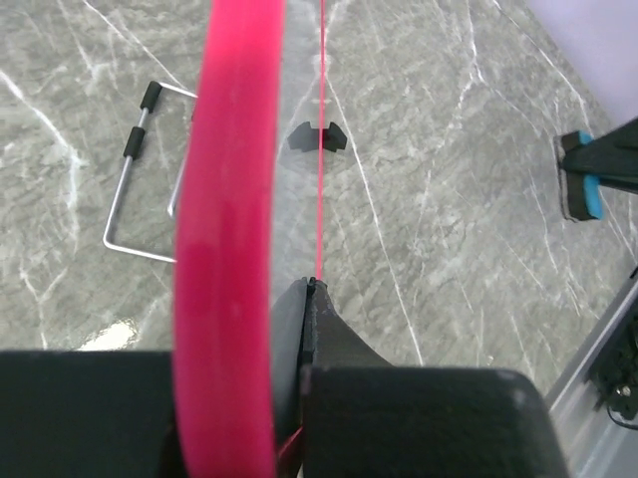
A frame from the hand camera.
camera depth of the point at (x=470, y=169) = 0.451m
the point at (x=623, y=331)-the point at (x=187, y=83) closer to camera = the point at (x=187, y=83)
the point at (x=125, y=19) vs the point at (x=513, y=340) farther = the point at (x=513, y=340)
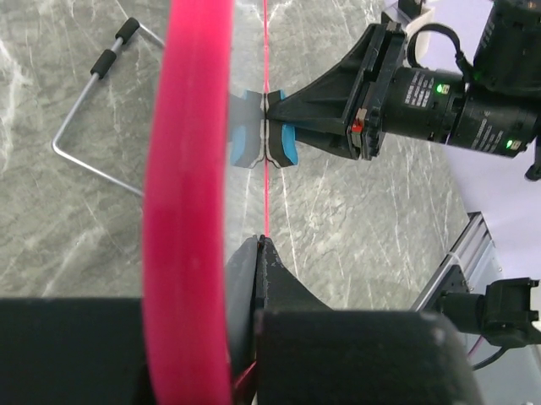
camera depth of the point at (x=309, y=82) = 0.456m
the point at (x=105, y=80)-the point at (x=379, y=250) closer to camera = the point at (x=105, y=80)
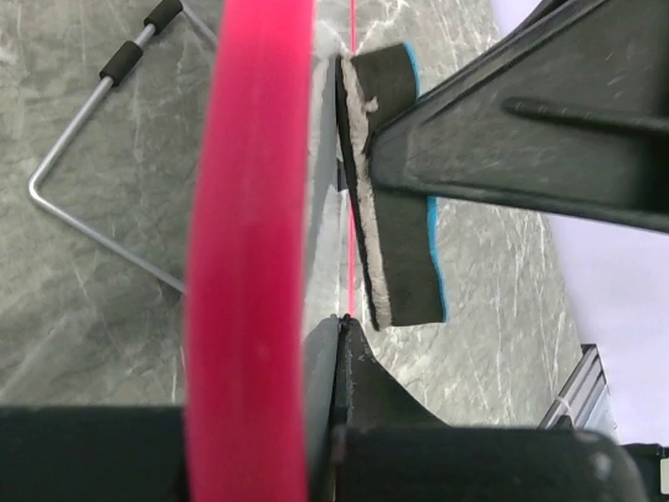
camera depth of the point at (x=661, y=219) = 0.109m
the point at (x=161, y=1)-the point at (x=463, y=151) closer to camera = the point at (x=463, y=151)
